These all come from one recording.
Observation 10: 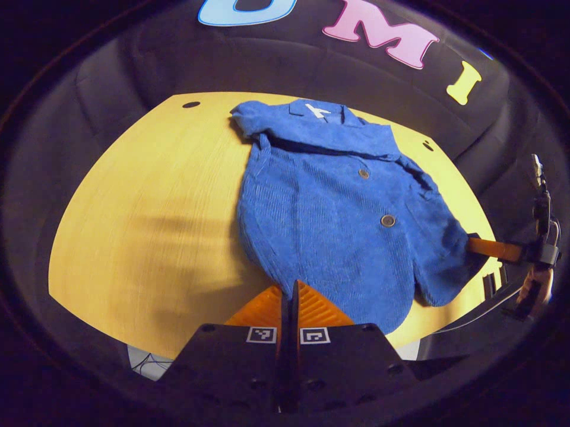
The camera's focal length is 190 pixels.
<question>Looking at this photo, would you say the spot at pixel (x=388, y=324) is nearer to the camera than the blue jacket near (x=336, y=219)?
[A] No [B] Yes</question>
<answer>[B] Yes</answer>
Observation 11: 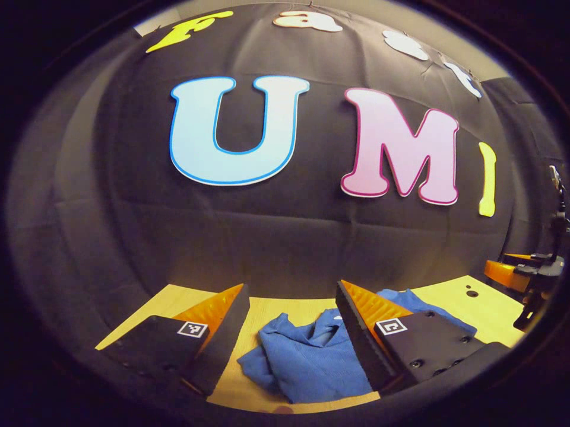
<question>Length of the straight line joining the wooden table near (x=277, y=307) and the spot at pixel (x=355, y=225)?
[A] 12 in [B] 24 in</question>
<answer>[A] 12 in</answer>
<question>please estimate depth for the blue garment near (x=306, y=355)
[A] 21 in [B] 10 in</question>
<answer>[B] 10 in</answer>
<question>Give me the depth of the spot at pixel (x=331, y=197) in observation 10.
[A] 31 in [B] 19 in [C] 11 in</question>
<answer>[C] 11 in</answer>
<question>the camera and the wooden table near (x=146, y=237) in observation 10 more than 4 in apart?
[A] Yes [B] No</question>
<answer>[A] Yes</answer>
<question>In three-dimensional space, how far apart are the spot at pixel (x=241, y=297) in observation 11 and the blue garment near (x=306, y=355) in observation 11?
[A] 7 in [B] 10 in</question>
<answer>[B] 10 in</answer>
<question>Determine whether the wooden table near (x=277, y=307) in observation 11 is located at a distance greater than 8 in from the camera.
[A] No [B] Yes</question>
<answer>[B] Yes</answer>
